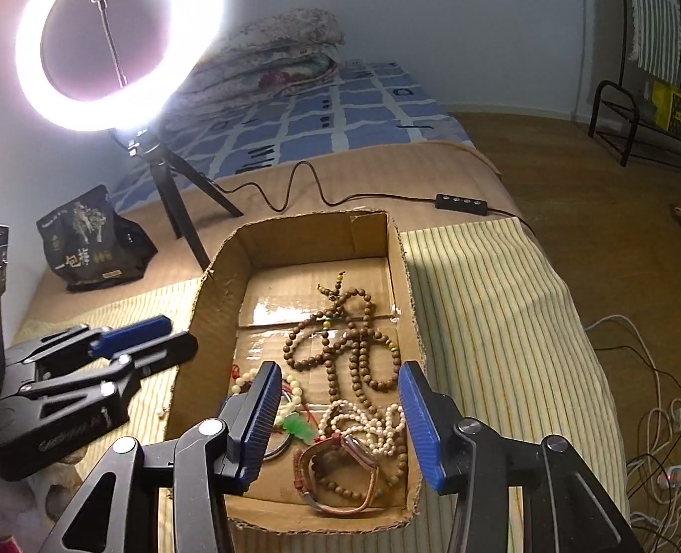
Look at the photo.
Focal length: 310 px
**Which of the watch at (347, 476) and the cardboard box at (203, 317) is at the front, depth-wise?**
The watch.

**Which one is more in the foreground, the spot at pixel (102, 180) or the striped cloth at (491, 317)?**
The striped cloth at (491, 317).

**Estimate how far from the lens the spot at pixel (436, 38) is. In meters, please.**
1.109m.

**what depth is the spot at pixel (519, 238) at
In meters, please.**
0.310m.

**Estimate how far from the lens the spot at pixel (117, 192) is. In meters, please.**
0.722m.

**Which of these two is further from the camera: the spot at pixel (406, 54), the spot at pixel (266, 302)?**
The spot at pixel (406, 54).

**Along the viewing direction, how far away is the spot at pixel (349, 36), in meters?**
1.120m.

